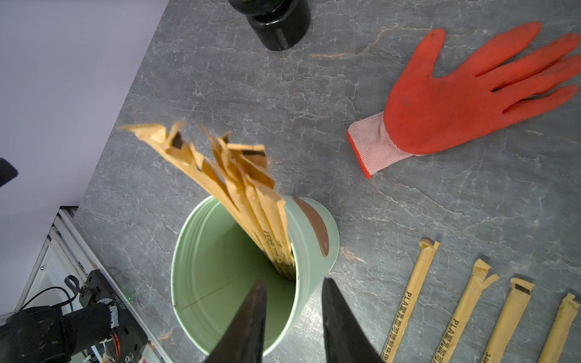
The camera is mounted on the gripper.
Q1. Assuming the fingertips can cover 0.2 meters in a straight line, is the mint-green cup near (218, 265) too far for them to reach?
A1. No

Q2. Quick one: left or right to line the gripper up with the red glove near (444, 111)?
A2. Right

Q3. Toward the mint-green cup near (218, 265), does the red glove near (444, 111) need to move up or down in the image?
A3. Down

